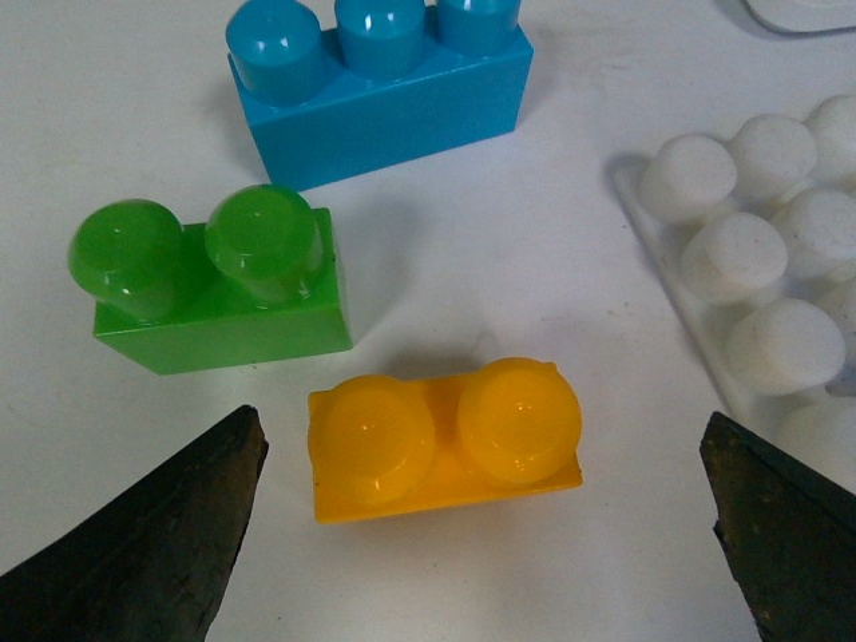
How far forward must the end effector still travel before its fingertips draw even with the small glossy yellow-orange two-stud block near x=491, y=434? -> 5 millimetres
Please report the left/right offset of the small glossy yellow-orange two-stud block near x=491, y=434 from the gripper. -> 3 millimetres right
